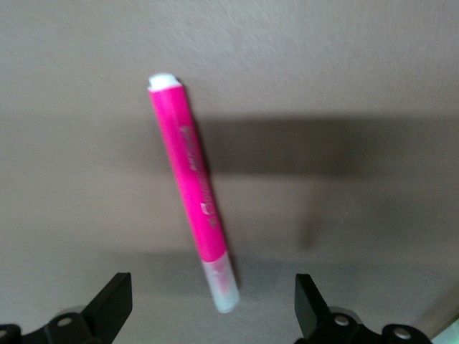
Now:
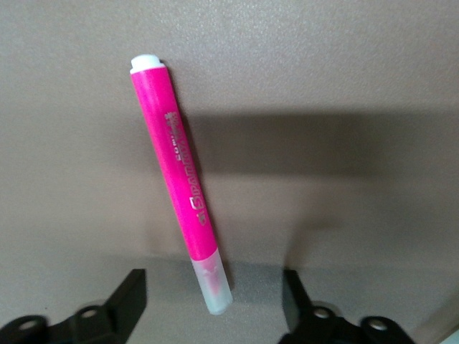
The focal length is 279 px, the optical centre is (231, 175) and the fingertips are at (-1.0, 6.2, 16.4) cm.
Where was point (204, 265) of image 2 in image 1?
[213, 266]
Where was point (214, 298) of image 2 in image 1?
[222, 297]
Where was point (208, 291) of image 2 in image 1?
[217, 290]
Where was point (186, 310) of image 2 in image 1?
[194, 308]
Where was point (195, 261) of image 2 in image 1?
[205, 262]
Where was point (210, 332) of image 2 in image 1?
[218, 330]
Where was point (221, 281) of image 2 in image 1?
[229, 281]
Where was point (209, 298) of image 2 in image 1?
[218, 297]
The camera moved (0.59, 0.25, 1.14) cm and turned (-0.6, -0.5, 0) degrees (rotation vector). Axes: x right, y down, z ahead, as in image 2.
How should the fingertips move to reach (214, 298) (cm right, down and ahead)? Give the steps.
In image 1: (222, 297)
Lens distortion: small, but the parallax is too slight for a reliable depth
Depth by eye ≈ 15.3 cm
Right of the camera = (x - centre x) · depth / focal length = (214 - 231) · 15.3 / 279 = -0.9 cm
Down from the camera = (y - centre y) · depth / focal length = (298 - 175) · 15.3 / 279 = 6.7 cm
Offset = (right, down, depth) - fingertips = (-0.9, 6.7, 15.3) - (-1.0, 6.2, 16.4) = (0.1, 0.5, -1.1) cm
Between the fingers? yes
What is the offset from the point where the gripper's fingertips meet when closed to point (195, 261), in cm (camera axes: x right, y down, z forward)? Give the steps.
In image 1: (205, 262)
Lens distortion: small
With the camera's turn undone = (205, 262) rotated by (0.6, 0.5, 0) degrees = (208, 259)
Shift in x = 208 - 195 = 13 px
Pixels from centre = 208 - 231 = -23 px
Depth = (focal length · move right - pixels from centre · move ahead) / shift = (279 · 0.59 - (-23) · 1.14) / 13 = (164.61 - (-26.22)) / 13 = 190.83 / 13 = 14.7 cm
Right of the camera = (x - centre x) · depth / focal length = (195 - 231) · 14.7 / 279 = -1.9 cm
Down from the camera = (y - centre y) · depth / focal length = (261 - 175) · 14.7 / 279 = 4.5 cm
Offset = (right, down, depth) - fingertips = (-1.9, 4.5, 14.7) - (-1.0, 6.2, 16.4) = (-0.9, -1.7, -1.7) cm
Between the fingers? no
